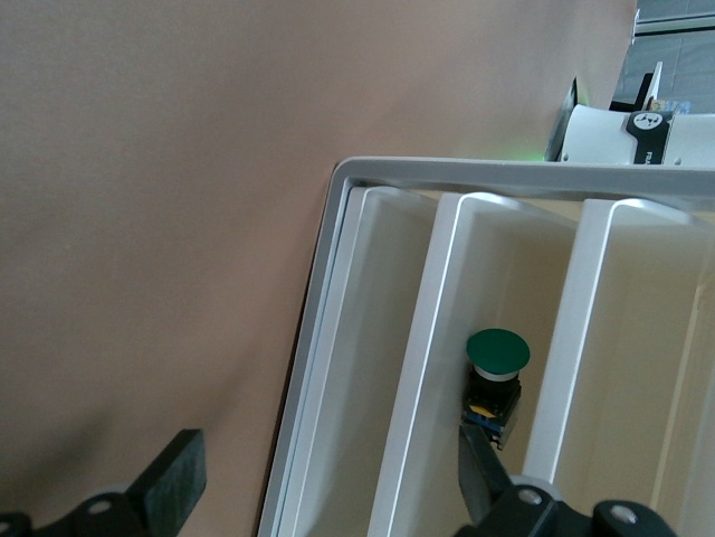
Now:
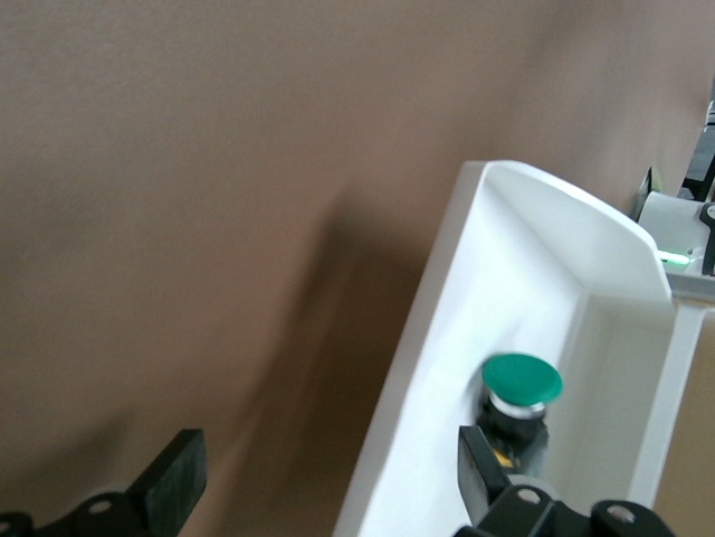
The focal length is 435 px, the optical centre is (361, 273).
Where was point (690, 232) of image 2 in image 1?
[617, 145]
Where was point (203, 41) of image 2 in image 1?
out of view
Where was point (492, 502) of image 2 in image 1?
on the gripper
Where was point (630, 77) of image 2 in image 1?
out of view
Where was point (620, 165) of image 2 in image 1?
[538, 70]
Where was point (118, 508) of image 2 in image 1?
on the gripper
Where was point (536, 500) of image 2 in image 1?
on the gripper
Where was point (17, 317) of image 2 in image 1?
out of view
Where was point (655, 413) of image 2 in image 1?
[553, 360]
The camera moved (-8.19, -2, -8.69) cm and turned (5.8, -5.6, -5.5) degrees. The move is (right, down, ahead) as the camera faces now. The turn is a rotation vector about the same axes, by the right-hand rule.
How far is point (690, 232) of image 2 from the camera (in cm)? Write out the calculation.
In image 1: (617, 145)
Lens distortion: small
With the camera's turn undone = (617, 145) rotated by (-5.8, 5.6, 5.5) degrees = (681, 213)
Parallax in y = 213 - 232 = -19 px
Pixels from centre = 213 - 273 = -60 px
Depth = (focal length · move down - pixels from centre · move ahead) / parallax = (435 · (-2) - (-60) · (-8.69)) / (-19) = (-870 - 521.4) / (-19) = -1391.4 / (-19) = 73.2 cm
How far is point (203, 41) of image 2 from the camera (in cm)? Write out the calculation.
In image 1: out of view, so can't triangulate
Depth by eye ≈ 17.0 cm
